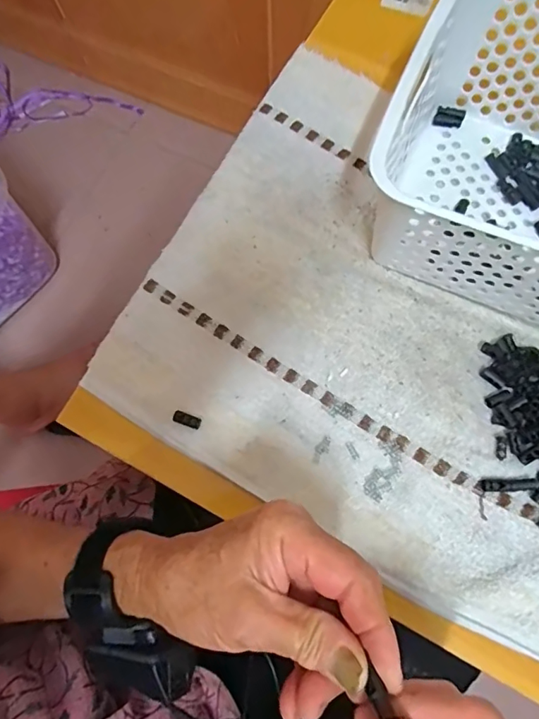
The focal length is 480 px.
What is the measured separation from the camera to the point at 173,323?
0.391m

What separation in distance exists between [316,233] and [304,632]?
301 mm

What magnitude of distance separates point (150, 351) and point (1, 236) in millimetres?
616

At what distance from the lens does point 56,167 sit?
0.970 metres

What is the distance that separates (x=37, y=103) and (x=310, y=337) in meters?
0.943

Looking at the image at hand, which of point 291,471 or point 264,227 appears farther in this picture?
point 264,227

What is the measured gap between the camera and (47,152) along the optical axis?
3.198 ft

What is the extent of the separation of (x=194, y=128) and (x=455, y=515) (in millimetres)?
921

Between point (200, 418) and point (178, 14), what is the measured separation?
1.209m

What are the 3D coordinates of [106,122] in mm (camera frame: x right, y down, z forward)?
(-347, -503, 1013)

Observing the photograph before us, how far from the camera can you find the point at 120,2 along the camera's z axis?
1121 millimetres

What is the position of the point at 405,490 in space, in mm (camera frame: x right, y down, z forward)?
(100, 96, 350)

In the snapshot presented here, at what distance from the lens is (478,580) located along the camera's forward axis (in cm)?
33.2

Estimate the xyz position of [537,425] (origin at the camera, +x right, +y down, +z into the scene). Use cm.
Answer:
(19.7, 4.9, 35.1)

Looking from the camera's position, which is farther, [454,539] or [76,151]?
[76,151]

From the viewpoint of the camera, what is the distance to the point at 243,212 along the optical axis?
1.352ft

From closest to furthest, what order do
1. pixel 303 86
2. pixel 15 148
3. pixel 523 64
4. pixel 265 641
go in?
pixel 265 641, pixel 523 64, pixel 303 86, pixel 15 148

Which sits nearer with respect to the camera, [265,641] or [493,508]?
[265,641]

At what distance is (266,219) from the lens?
0.411m

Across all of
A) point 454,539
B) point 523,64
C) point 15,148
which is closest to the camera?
point 454,539

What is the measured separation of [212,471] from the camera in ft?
1.184

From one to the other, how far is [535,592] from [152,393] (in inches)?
12.18

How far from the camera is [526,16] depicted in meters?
0.347
